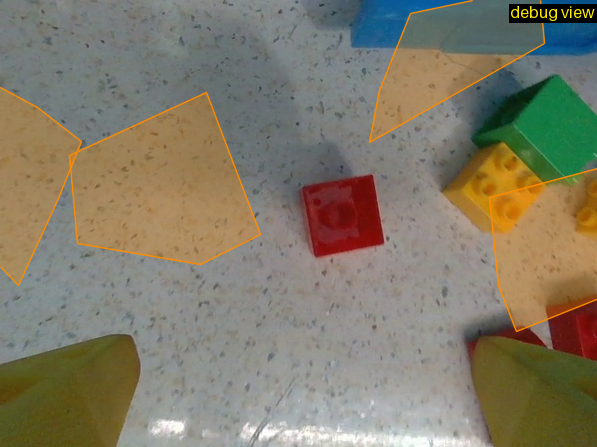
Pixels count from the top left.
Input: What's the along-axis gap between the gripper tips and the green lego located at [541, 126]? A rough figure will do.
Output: 4 in.
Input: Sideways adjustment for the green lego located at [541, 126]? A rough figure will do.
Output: From here, 4 in right.
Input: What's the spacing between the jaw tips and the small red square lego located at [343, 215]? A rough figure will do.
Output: Around 3 in to the small red square lego located at [343, 215].
